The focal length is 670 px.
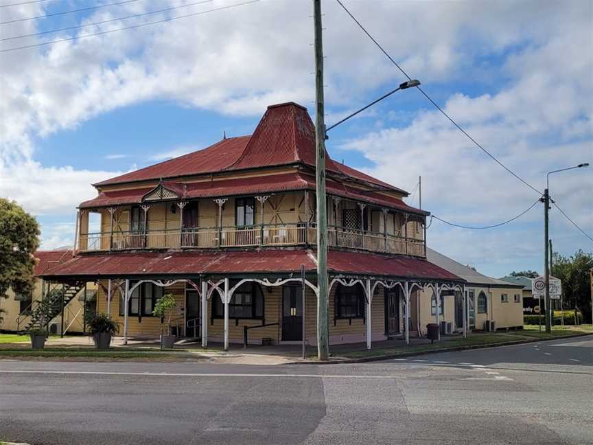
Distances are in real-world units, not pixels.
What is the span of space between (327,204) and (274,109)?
5.98m

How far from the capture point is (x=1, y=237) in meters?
26.7

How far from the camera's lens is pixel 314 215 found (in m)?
27.0

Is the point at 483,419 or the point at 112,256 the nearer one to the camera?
the point at 483,419

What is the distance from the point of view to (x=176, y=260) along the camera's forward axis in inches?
1069

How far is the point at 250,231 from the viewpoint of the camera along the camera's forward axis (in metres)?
27.4

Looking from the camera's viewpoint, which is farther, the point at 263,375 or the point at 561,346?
the point at 561,346

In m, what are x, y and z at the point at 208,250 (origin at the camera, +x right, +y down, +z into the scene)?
(-3.67, 1.18, 27.86)

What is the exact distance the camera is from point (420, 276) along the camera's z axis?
2792cm

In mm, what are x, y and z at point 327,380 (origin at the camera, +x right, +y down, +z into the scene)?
(698, 3522, 14977)

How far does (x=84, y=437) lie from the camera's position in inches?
352

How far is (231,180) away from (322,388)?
55.6 ft

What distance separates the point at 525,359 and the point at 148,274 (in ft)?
45.5

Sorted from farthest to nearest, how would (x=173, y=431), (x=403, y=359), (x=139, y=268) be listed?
(x=139, y=268)
(x=403, y=359)
(x=173, y=431)

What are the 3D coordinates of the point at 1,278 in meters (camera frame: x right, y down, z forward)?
(-11.67, 2.21, 26.45)

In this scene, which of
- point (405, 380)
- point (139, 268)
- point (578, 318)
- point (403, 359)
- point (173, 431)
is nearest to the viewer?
point (173, 431)

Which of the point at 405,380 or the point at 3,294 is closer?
the point at 405,380

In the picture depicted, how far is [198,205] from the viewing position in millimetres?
29906

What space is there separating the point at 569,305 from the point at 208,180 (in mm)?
49290

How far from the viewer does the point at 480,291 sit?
4081 centimetres

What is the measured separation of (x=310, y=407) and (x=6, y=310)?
29.0 metres

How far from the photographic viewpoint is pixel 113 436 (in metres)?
8.95

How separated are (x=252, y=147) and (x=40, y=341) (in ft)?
40.7
